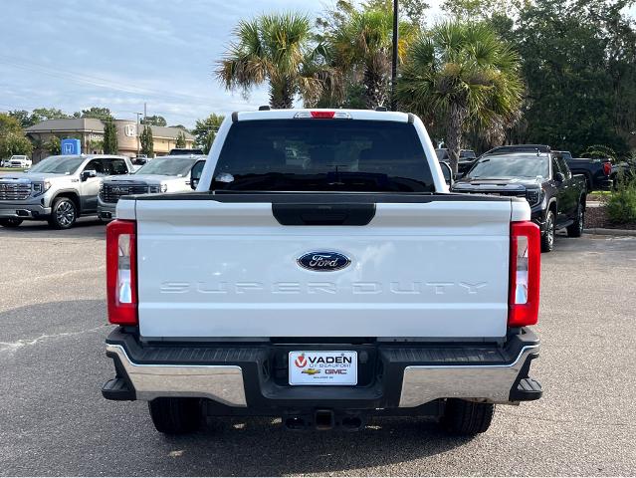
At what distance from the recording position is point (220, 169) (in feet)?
15.9

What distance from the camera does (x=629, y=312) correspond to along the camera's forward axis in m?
7.44

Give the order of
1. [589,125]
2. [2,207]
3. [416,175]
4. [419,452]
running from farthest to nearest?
[589,125] → [2,207] → [416,175] → [419,452]

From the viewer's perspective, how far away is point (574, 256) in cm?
1159

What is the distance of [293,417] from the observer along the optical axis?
321 cm

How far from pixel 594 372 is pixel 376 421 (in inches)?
84.7

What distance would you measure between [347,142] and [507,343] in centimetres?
225

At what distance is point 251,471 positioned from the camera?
3566 mm

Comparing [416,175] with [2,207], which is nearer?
[416,175]

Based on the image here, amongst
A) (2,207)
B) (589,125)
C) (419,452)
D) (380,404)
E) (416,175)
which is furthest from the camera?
(589,125)

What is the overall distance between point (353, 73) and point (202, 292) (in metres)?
18.3

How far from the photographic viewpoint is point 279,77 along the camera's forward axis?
19219mm

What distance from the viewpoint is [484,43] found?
1719 cm

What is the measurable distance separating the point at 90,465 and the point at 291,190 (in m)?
2.31

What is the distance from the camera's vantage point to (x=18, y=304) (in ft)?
25.7

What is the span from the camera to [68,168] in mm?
16438

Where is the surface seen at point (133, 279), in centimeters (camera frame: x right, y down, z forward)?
(-90, 20, 311)

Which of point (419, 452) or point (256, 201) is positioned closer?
point (256, 201)

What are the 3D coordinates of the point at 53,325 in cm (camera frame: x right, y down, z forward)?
(-284, 92, 680)

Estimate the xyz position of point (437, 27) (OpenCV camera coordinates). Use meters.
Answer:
(3.34, -5.91, 17.67)

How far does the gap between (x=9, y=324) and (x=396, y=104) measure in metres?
13.3

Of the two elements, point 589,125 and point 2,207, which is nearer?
point 2,207

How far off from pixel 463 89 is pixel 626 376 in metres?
12.6
